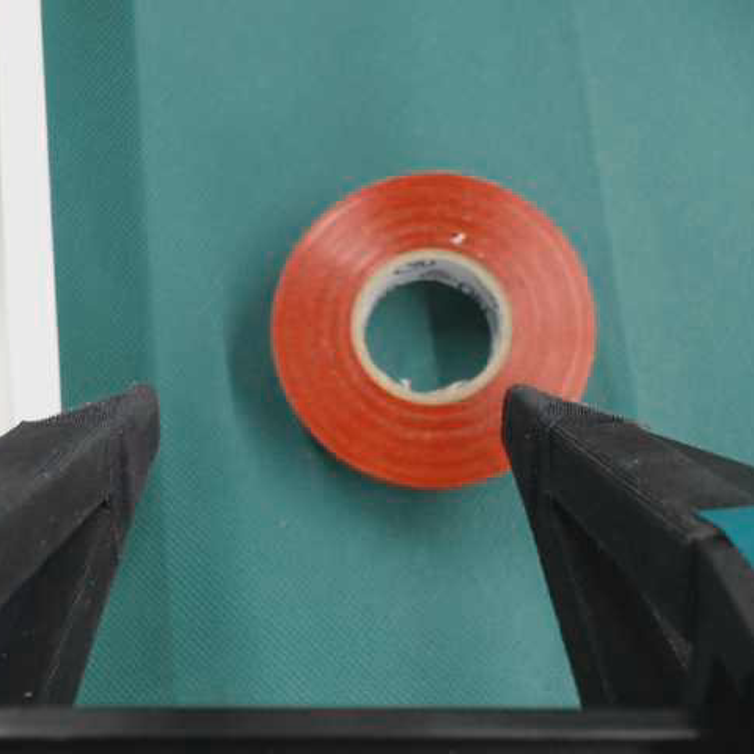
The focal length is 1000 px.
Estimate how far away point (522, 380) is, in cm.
22.5
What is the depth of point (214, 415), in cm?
24.5
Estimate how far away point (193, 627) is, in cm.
23.6
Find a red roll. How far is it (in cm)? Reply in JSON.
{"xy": [459, 231], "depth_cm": 23.2}
